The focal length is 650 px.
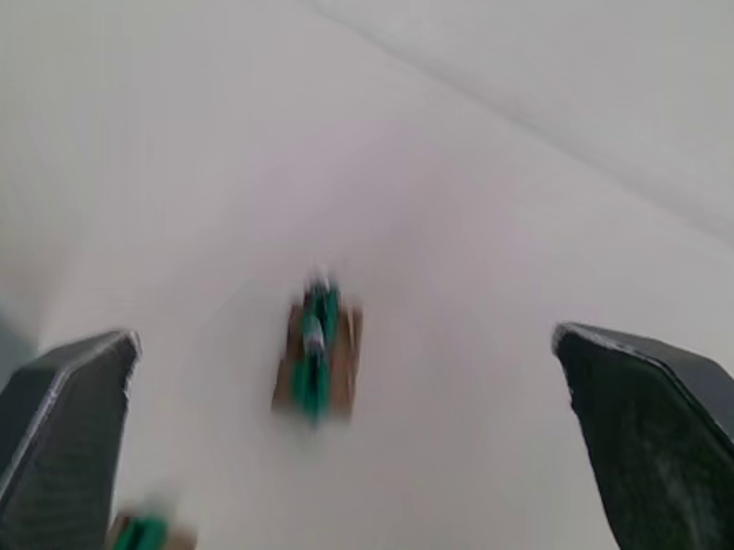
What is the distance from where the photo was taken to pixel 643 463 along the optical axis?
3.13 inches

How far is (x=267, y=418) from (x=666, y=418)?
0.456 ft

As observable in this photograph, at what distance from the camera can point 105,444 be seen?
0.083m

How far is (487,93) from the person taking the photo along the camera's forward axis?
277mm

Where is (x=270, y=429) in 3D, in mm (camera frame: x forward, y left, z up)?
(193, 29, -47)

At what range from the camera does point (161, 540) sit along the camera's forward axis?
168 mm

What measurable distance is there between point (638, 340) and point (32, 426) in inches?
2.89

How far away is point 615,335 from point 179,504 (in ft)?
0.452

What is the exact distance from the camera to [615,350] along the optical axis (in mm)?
86

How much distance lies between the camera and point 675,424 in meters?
0.073

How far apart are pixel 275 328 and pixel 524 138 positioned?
0.415 ft

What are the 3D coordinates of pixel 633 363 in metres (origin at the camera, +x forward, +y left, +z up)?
(0.081, -0.032, -0.011)

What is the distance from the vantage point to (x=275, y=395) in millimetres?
199

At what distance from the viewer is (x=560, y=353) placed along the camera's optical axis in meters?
0.104

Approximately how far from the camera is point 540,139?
26.3 centimetres

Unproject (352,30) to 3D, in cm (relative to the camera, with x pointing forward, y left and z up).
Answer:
(29.7, 0.7, 11.0)
